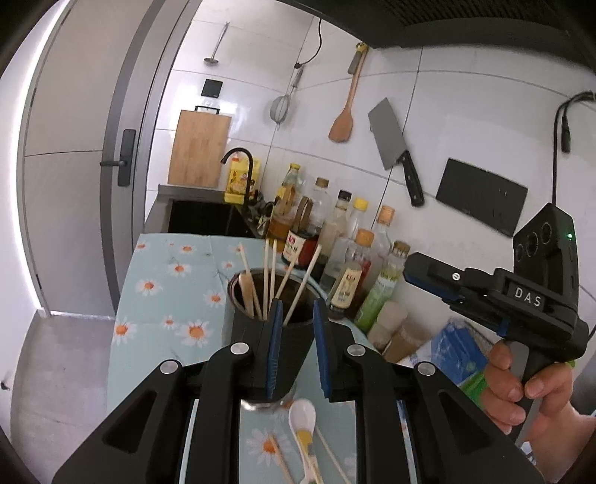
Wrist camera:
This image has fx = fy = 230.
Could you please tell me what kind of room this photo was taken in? It was taken in a kitchen with white tiled walls.
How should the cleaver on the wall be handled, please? Grip it firmly by its black handle and keep fingers well away from the blade's edge.
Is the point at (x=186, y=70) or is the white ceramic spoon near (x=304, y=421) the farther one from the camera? the point at (x=186, y=70)
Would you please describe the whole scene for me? A hand-held gripper points towards a dark container of wooden sticks on a light blue cloth printed with daisies. Behind it are a group of bottles, a dark sink with a black tap and a wooden cutting board. A cleaver and other utensils are up on the white tiled wall, and a grey door stands on the left.
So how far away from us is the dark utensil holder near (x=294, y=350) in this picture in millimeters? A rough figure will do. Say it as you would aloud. two hundred fifteen millimetres
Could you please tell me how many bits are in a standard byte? Eight bits
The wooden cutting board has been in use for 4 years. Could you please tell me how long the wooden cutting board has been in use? The wooden cutting board has been in use for 4 years.
